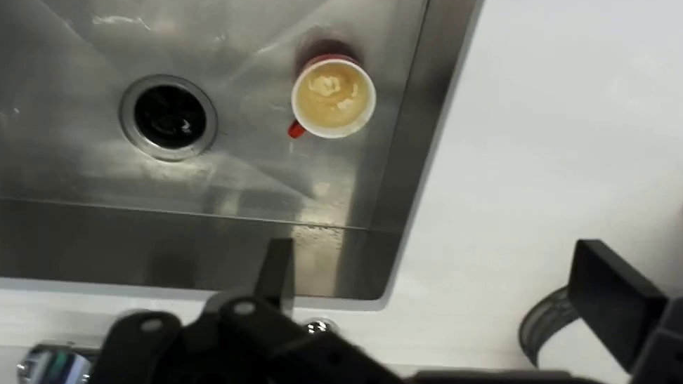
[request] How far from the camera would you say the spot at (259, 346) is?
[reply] 0.100m
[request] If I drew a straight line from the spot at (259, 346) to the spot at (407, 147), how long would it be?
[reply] 0.553m
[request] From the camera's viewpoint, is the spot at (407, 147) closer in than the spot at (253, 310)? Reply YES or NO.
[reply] NO
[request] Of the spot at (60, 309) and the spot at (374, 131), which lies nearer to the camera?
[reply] the spot at (60, 309)
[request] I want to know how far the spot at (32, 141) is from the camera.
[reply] 0.638m
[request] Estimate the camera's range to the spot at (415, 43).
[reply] 0.608m
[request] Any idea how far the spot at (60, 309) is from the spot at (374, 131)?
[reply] 0.426m
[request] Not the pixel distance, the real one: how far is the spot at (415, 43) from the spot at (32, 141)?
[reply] 0.485m
